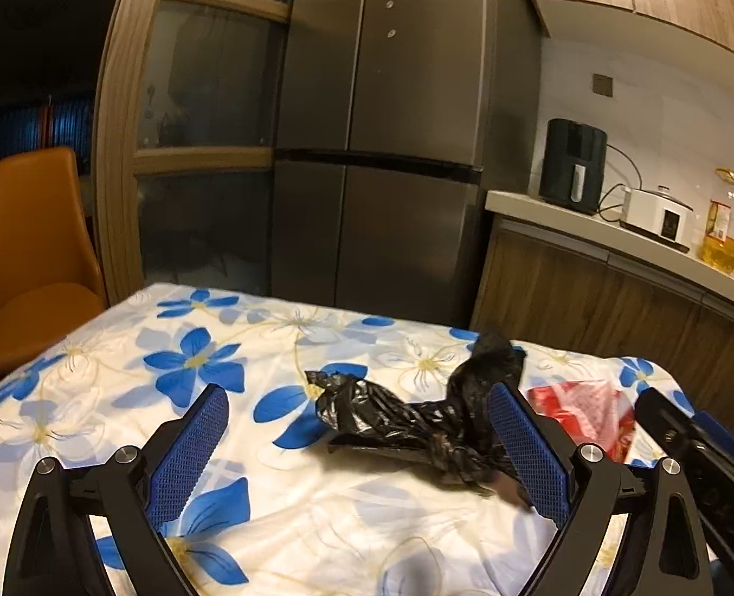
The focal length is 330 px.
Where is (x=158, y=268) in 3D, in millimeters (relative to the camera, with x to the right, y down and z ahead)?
(-681, -96, 921)

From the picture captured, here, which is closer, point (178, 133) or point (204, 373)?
point (204, 373)

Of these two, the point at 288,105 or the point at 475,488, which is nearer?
the point at 475,488

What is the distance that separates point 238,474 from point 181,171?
0.987 m

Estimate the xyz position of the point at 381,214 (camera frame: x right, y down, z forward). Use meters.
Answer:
(0.038, -0.215, 0.838)

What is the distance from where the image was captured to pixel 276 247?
1.151 m

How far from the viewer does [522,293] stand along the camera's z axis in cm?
79.2

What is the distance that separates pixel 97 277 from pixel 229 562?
0.970 meters

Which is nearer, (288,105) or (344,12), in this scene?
(344,12)

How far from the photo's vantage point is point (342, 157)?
34.09 inches

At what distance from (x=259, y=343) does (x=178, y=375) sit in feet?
0.294

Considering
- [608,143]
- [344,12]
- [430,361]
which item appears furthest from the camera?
[608,143]

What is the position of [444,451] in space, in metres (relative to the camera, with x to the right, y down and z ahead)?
(0.045, 0.089, 0.175)

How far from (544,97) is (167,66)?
136.8 centimetres

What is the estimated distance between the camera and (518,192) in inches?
39.99

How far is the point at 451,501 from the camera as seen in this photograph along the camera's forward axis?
169 mm

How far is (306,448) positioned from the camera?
19.8 cm

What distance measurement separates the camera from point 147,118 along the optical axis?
2.336ft

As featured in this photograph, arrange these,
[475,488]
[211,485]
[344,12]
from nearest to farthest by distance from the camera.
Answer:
1. [211,485]
2. [475,488]
3. [344,12]

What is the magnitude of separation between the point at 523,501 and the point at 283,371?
21.3 centimetres

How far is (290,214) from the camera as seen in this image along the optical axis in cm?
105.8

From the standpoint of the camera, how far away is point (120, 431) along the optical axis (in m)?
0.166

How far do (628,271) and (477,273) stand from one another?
41.3 centimetres
